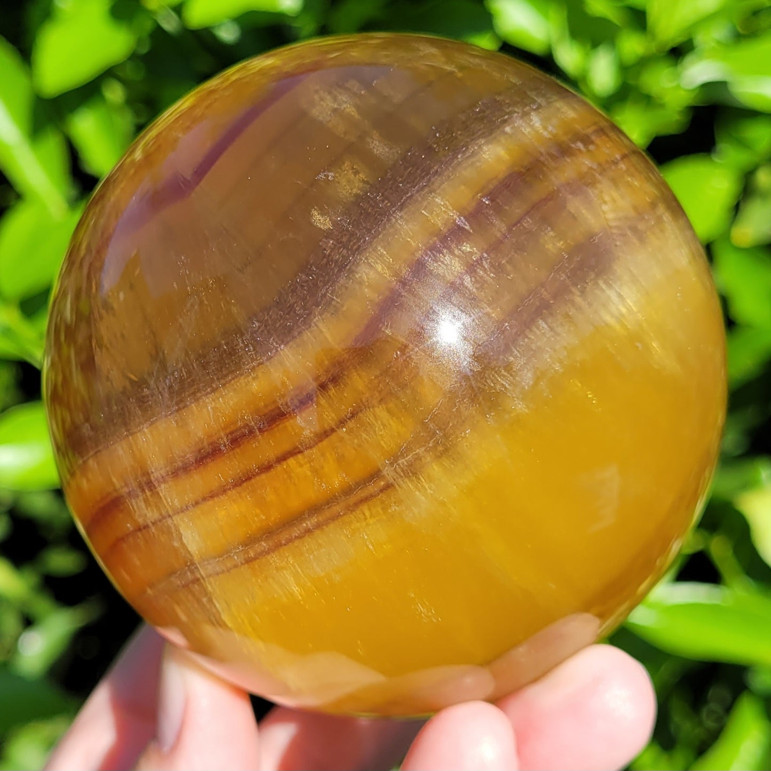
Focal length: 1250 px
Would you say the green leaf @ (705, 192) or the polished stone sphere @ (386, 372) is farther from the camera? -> The green leaf, I'd say.
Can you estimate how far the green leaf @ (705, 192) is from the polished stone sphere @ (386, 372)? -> I'd say 9.9 cm.
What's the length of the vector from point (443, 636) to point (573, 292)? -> roughly 5.0 cm
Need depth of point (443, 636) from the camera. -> About 16.9 cm.
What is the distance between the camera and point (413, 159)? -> About 16.7 cm.
